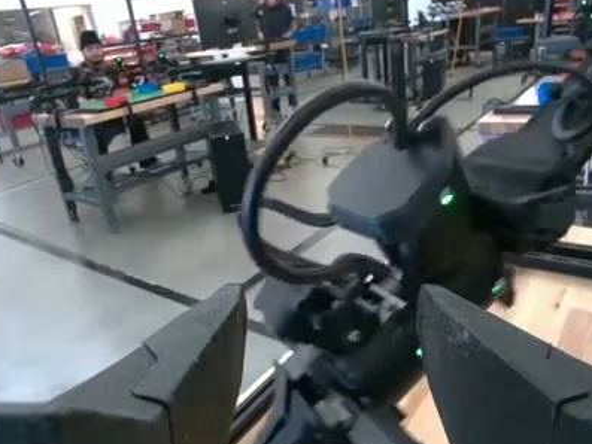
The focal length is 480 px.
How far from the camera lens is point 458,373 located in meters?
0.085

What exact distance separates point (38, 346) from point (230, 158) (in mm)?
1767

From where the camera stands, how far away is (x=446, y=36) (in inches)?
236.10

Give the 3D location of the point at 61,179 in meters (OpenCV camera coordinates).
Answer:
(-1.827, -0.331, 3.741)

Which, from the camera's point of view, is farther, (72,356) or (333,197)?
(72,356)

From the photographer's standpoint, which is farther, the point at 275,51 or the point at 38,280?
the point at 275,51

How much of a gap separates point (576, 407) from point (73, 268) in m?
3.373

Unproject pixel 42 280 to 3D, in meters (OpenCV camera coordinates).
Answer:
(-1.580, 0.368, 2.979)

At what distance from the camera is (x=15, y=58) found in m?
4.860

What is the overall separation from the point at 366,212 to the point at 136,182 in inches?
143.80

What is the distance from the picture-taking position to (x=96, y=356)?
2.193 meters

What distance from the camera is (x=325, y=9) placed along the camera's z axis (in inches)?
229.52

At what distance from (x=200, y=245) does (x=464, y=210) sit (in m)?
3.012

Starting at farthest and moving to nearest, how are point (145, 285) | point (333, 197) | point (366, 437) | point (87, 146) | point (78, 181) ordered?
point (78, 181)
point (87, 146)
point (145, 285)
point (333, 197)
point (366, 437)

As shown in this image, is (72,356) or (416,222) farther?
(72,356)

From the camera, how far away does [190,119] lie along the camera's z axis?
402.3 cm

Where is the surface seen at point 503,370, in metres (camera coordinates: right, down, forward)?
(0.031, 0.022, 0.071)

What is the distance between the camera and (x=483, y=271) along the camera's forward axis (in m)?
0.281

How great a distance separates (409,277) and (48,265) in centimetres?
335.6

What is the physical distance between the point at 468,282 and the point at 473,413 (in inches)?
8.23

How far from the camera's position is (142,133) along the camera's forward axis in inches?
141.31

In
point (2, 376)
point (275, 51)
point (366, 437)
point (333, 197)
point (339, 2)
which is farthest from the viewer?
point (339, 2)

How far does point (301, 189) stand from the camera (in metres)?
3.817
